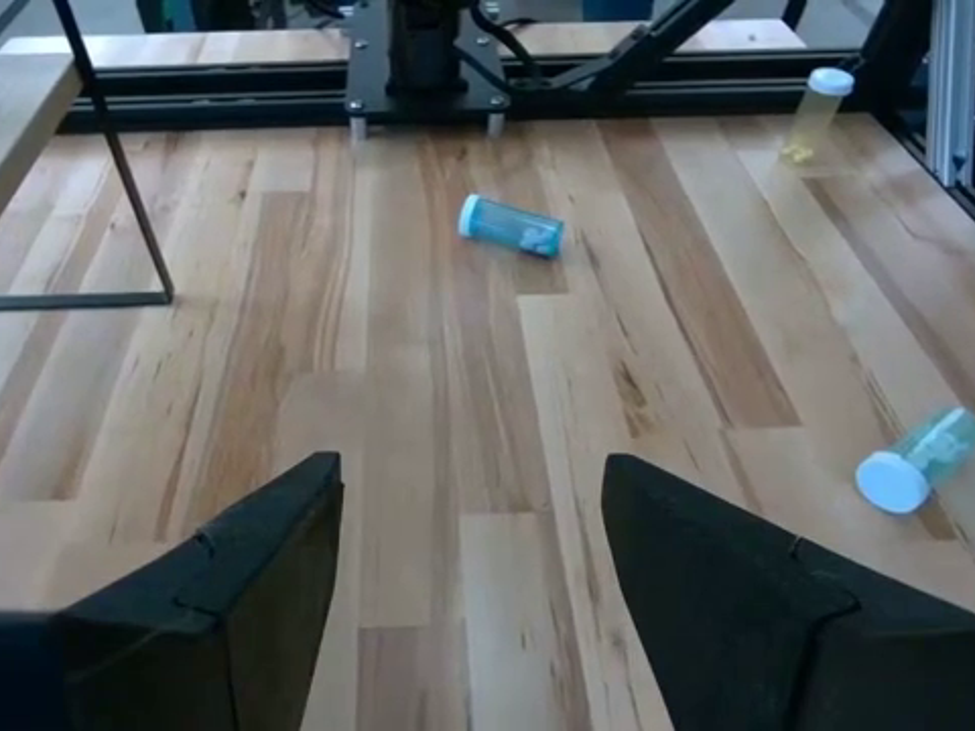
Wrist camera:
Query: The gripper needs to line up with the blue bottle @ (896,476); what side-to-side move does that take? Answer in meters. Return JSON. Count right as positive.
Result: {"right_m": 0.196}
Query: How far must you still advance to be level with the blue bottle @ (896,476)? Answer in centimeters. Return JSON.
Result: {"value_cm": 15.7}
